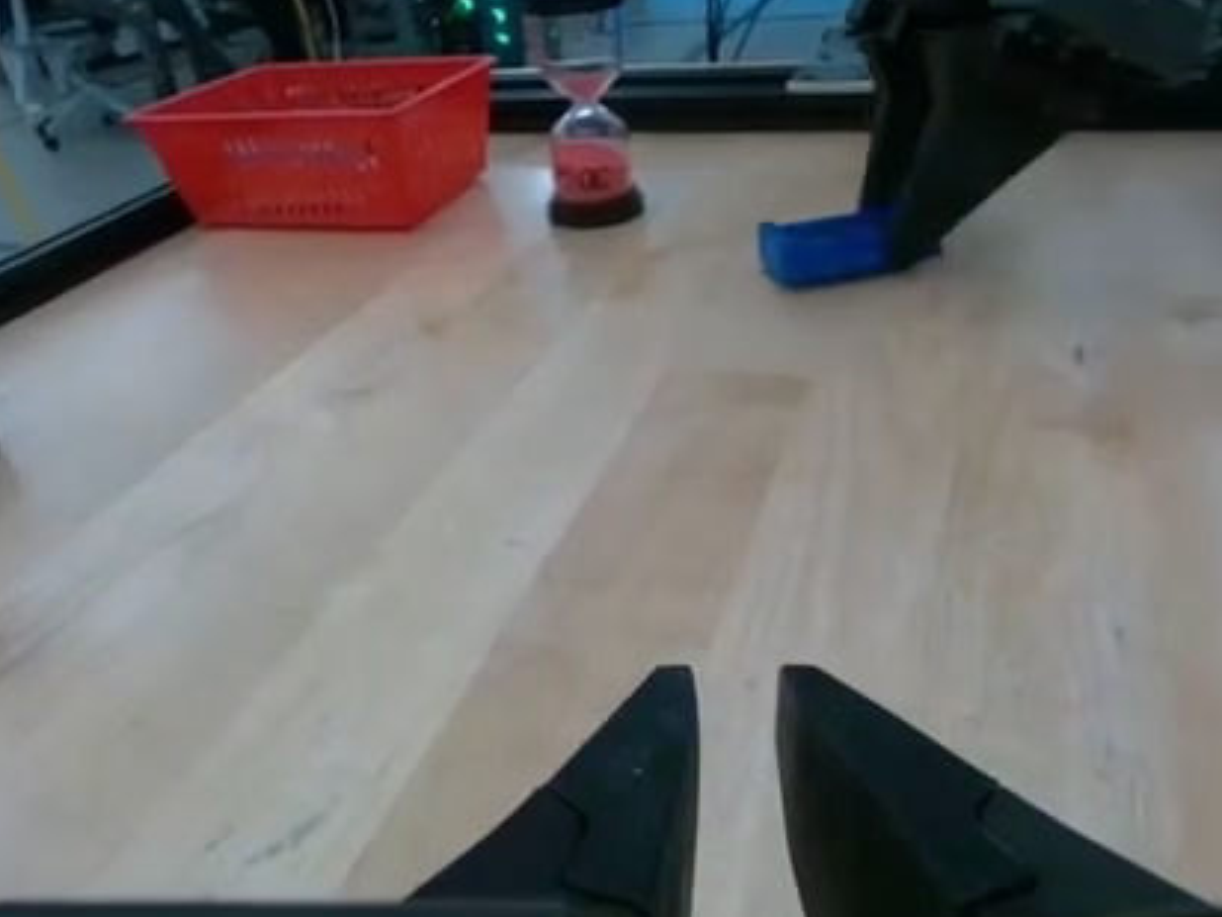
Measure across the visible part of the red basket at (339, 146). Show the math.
Actual span ~ 16.0 cm
Edge pixels: (157, 153), (486, 139)
Span in pixels = sqrt((486 - 157)**2 + (153 - 139)**2) = 329 px
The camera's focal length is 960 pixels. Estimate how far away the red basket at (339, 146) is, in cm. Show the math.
Distance = focal length * actual span / span in pixels = 960 * 16.0 / 329 = 46.7 cm
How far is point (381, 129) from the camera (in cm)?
42.7
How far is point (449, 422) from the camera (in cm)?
30.4
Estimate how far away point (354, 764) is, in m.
0.194
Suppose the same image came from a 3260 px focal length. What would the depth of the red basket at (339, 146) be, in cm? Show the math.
Distance = focal length * actual span / span in pixels = 3260 * 16.0 / 329 = 158.5 cm
